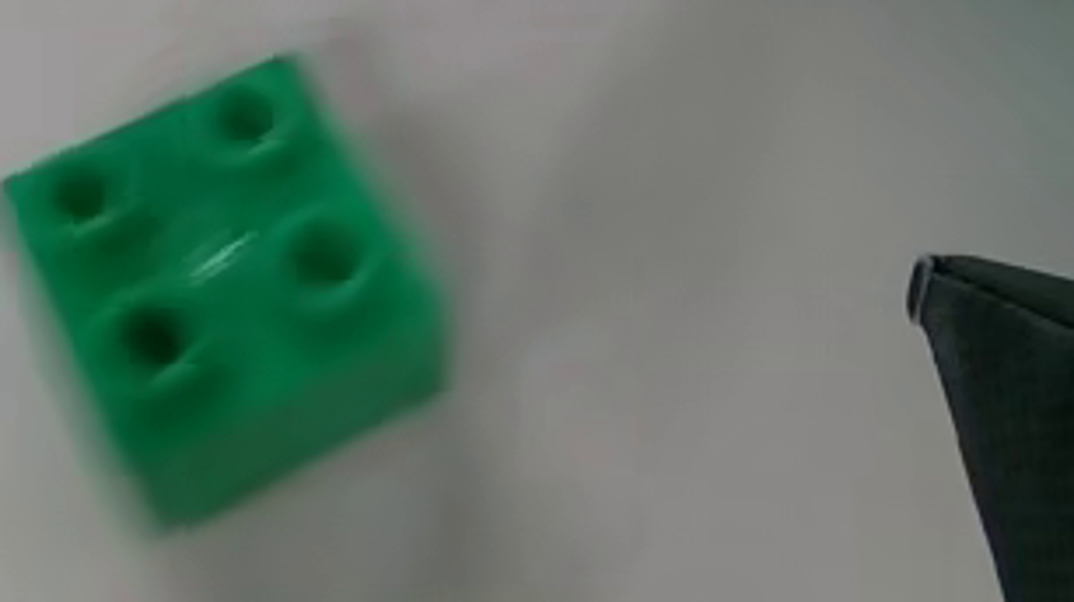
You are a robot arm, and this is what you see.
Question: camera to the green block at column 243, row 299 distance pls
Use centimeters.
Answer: around 13 centimeters

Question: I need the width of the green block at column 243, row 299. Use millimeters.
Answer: around 33 millimeters

